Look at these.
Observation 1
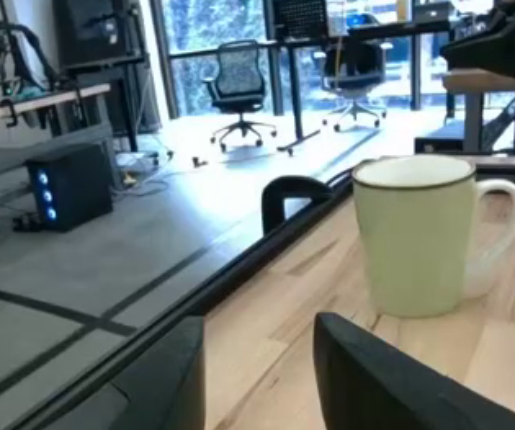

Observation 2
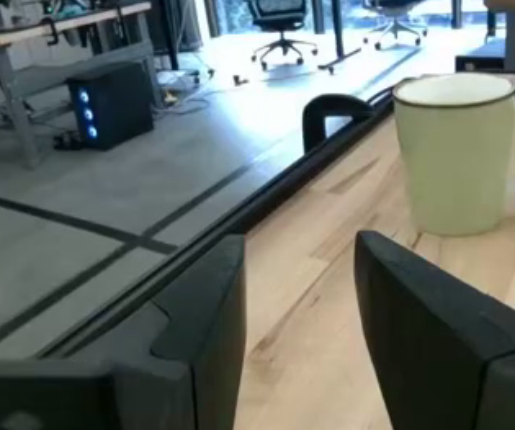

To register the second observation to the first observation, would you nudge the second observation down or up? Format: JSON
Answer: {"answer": "down"}
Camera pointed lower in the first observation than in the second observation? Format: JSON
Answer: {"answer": "no"}
